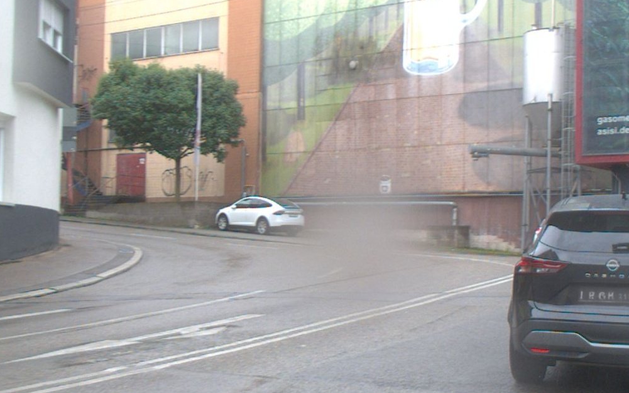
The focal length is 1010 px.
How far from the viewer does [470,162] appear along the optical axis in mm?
48712

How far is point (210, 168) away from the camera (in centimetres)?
5803

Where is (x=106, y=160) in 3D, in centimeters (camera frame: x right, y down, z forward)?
(-1298, -214, 6329)

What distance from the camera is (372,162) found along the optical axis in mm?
52012

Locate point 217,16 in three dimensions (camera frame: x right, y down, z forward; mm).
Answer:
(-5566, -9858, 58352)

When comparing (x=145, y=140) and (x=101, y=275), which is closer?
(x=101, y=275)

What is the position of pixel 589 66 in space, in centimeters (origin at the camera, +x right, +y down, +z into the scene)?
(985, -443, 3633)

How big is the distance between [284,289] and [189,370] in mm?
8379

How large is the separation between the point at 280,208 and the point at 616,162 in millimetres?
15774

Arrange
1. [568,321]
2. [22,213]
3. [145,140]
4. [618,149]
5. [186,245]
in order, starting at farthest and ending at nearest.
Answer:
[145,140] → [618,149] → [186,245] → [22,213] → [568,321]

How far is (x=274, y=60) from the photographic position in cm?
5607

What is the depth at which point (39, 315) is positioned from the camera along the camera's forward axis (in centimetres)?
1510

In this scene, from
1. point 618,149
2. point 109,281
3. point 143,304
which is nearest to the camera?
point 143,304

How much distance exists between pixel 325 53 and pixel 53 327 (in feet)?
137

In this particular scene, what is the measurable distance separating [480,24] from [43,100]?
27786 millimetres

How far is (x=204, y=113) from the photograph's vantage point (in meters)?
50.9

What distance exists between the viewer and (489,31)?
48347 millimetres

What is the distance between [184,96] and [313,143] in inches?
320

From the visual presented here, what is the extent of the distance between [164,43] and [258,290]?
1774 inches

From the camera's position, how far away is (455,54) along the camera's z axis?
162 feet

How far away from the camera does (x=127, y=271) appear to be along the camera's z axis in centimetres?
2383

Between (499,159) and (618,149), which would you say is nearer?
(618,149)
